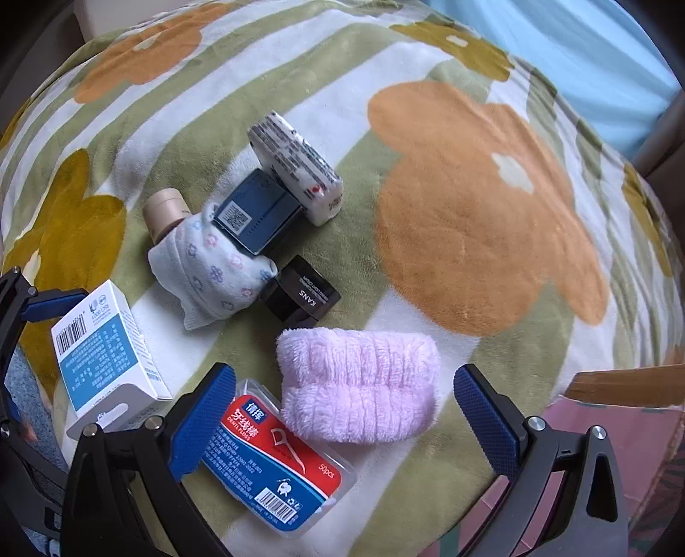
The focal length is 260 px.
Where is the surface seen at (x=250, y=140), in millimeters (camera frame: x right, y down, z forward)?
(-51, -84, 121)

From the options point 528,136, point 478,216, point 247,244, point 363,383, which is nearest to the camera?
point 363,383

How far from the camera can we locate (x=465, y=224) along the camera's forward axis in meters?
0.15

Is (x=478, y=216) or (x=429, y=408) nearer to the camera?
(x=429, y=408)

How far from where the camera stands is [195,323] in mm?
140

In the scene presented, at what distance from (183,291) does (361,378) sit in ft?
0.36

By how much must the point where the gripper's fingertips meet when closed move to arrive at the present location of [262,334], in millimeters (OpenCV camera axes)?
(-48, -12, 20)

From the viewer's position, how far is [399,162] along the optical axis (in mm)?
166

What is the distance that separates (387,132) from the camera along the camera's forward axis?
6.87 inches

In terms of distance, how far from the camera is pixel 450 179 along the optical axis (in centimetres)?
16.3

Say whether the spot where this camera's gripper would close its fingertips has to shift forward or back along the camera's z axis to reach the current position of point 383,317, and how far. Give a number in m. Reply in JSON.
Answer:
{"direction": "forward", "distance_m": 0.022}

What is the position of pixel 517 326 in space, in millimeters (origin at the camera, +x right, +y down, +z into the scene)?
(112, 22, 141)

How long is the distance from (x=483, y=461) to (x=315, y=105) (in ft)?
0.95

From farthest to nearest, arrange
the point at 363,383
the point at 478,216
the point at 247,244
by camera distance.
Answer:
1. the point at 478,216
2. the point at 247,244
3. the point at 363,383

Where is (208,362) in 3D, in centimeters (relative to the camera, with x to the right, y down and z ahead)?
(-8.1, 4.2, 14.0)

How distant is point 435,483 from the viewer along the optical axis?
12.0 cm

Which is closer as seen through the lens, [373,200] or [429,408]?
[429,408]

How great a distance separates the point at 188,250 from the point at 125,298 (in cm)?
7.3

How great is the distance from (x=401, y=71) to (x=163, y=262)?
0.968 feet

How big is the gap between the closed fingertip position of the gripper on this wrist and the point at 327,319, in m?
0.03

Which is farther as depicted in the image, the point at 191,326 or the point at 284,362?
the point at 191,326

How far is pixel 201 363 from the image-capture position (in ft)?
0.45

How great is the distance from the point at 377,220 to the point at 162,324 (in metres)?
0.15

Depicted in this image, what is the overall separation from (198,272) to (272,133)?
0.273ft

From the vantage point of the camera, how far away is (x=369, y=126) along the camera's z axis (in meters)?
0.18

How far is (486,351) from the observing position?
0.14m

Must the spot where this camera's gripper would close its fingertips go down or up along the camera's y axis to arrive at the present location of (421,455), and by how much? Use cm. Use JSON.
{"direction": "down", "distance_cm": 5.9}
